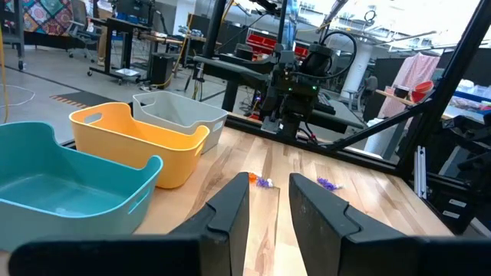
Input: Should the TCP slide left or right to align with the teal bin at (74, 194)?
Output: My answer: left.
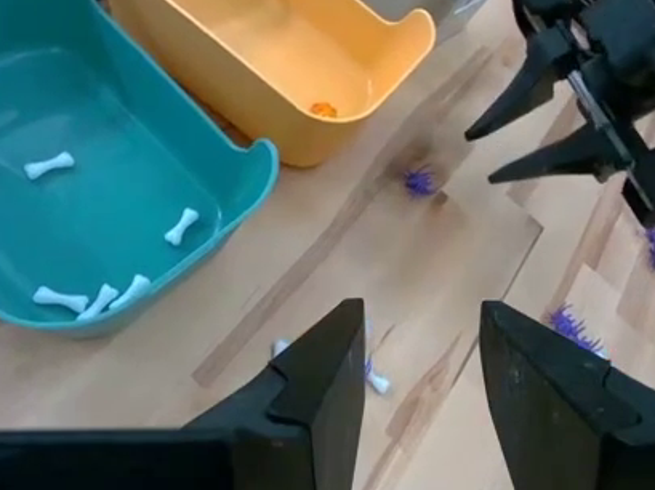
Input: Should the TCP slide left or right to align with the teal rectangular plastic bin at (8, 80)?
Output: My answer: left.
